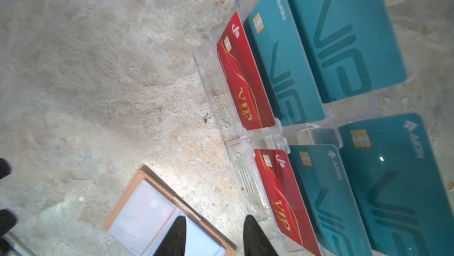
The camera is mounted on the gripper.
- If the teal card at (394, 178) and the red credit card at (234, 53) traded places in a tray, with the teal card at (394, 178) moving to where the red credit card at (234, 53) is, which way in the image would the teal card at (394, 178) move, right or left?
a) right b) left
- b)
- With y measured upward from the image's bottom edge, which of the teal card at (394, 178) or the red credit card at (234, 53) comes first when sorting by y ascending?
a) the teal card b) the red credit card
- a)
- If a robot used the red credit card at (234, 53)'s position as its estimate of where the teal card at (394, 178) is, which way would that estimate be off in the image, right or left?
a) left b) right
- a)
